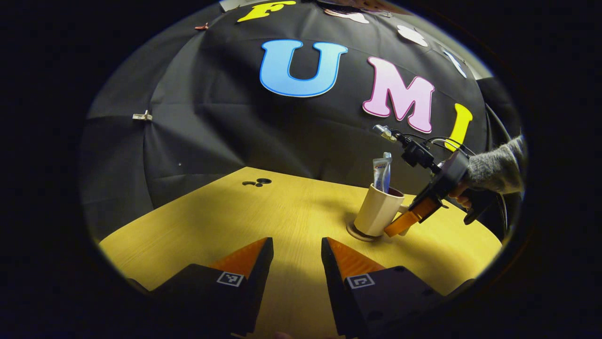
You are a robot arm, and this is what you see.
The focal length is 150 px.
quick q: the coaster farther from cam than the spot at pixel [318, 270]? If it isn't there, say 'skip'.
Yep.
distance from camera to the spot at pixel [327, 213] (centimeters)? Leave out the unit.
36.5
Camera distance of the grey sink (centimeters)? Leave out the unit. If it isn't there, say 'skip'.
skip
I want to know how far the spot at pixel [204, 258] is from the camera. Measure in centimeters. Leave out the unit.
15.1
